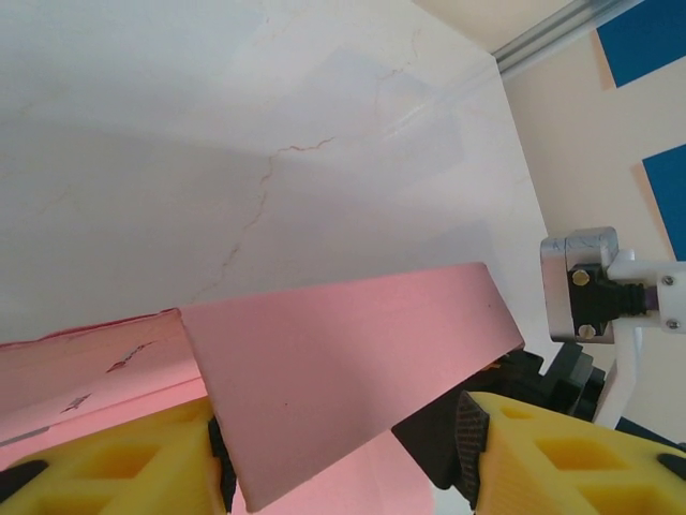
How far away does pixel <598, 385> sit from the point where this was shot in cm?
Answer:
It's 18.6 cm away.
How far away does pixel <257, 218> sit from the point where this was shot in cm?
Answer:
It's 26.2 cm away.
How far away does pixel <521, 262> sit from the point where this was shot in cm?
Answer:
It's 51.8 cm away.
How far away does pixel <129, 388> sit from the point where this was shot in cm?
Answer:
It's 18.7 cm away.
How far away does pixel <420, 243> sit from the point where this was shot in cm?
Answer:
It's 37.8 cm away.
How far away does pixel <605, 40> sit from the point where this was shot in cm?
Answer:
It's 61.3 cm away.
